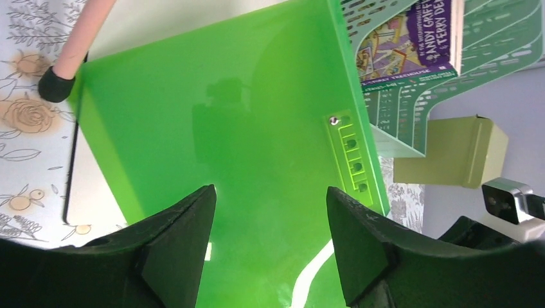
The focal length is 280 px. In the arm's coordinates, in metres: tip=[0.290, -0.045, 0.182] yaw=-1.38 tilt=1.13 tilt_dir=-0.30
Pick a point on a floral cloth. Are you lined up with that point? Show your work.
Floral cloth: at (36, 20)
Spot straight below the gripper: (148, 182)
Offset right in the picture: about -0.089 m
Offset up in the picture: about 0.128 m
Picture right, in the arm's axes = (cos(yaw), sin(yaw)) = (cos(-1.38), sin(-1.38)) = (0.190, -0.982)
Picture up, in the arm's axes = (-sin(yaw), cos(yaw)) = (0.982, 0.190)
Move = offset right * picture right + offset up * picture up = -0.089 * (0.190, -0.982) + 0.128 * (0.982, 0.190) = (0.109, 0.112) m
New position = tip + move = (0.290, -0.045) + (0.109, 0.112) = (0.399, 0.067) m
Distance to move = sqrt(0.109^2 + 0.112^2) = 0.156 m
Lined up (within 0.02 m)? 0.156 >= 0.02, so no
